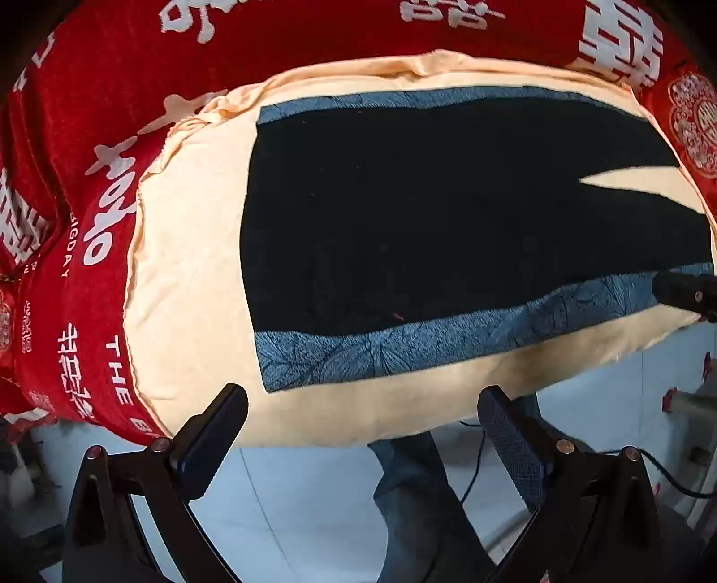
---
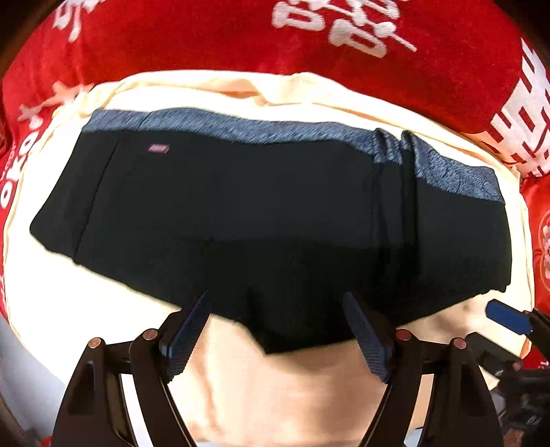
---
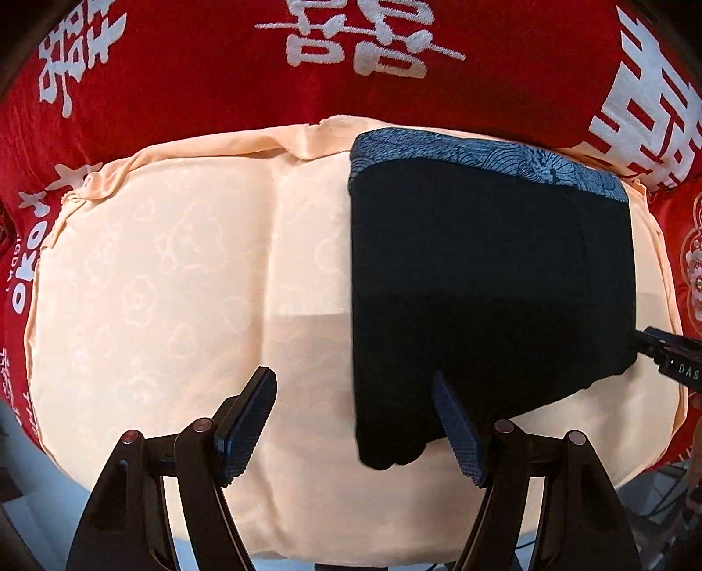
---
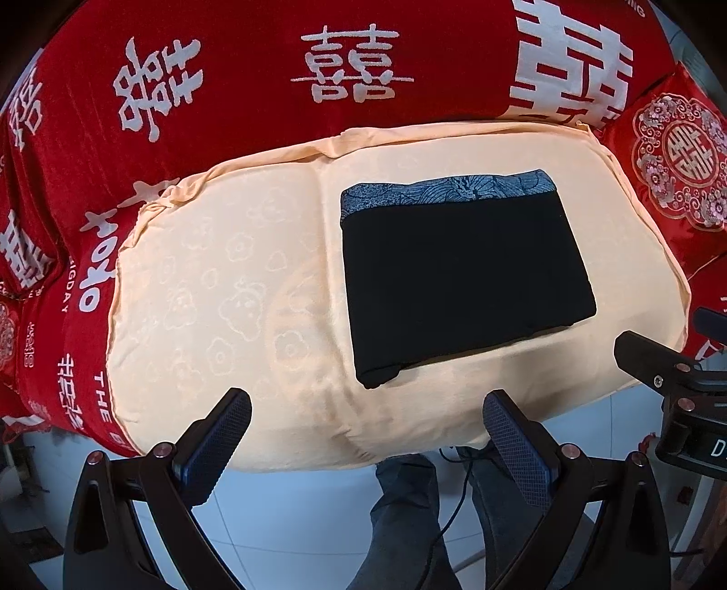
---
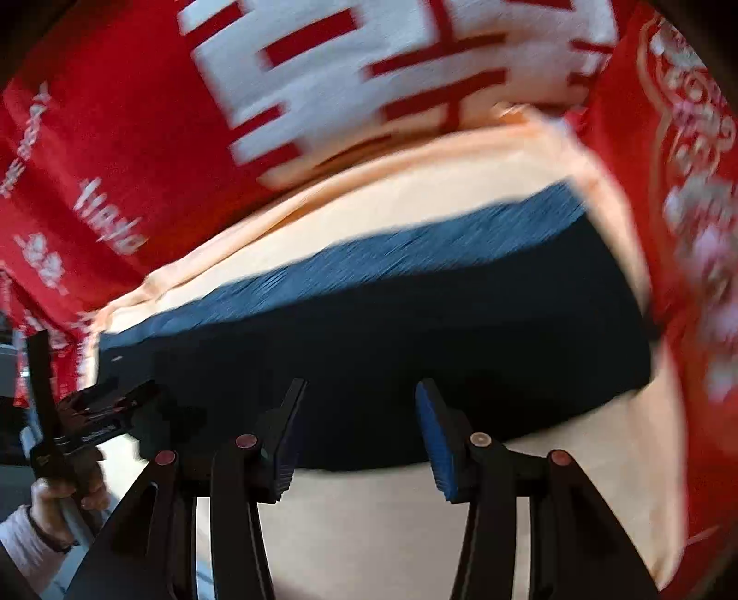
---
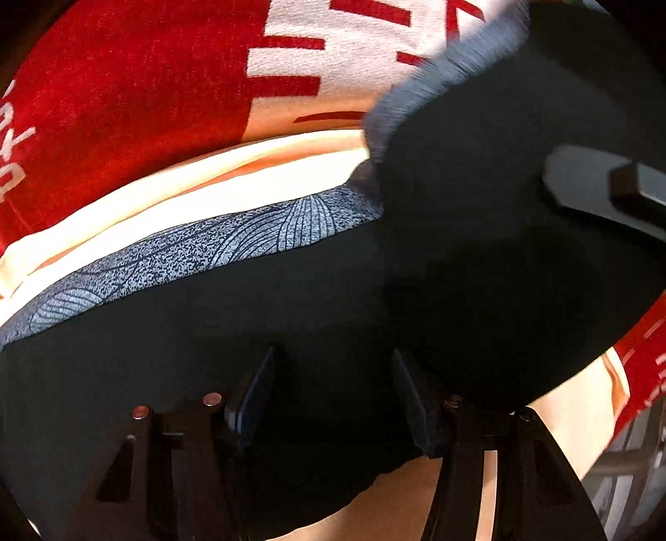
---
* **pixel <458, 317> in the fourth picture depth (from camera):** 255 mm.
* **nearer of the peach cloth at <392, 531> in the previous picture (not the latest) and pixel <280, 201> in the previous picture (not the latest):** The peach cloth at <392, 531> in the previous picture (not the latest).
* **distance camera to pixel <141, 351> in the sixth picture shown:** 117 mm.
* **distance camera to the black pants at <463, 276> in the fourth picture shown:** 261 mm.
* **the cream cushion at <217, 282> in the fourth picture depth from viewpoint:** 368 mm.
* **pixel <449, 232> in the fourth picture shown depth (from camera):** 271 mm.
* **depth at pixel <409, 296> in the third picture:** 137 mm.
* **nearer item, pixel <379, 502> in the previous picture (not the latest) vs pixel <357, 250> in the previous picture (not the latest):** Pixel <379, 502> in the previous picture (not the latest).
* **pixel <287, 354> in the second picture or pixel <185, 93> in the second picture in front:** Pixel <287, 354> in the second picture.
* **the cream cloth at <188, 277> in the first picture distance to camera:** 270 mm.
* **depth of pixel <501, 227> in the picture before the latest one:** 197 mm.
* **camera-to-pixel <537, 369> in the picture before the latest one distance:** 162 mm.
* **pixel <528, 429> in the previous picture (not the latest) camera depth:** 154 mm.
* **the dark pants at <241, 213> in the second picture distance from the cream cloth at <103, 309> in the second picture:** 174 mm.
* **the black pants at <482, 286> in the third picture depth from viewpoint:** 137 mm.
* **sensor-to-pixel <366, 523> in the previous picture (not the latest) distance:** 183 mm.
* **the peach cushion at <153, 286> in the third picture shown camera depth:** 211 mm.
